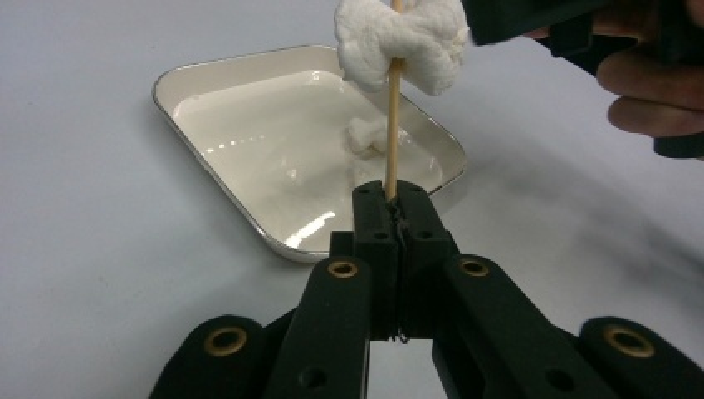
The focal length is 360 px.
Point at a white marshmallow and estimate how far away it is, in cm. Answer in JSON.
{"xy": [415, 34], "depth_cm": 10.0}
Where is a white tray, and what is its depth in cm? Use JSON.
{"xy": [268, 135], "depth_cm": 21.9}
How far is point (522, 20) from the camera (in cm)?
10.9
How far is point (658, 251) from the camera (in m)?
0.256
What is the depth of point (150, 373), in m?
0.127
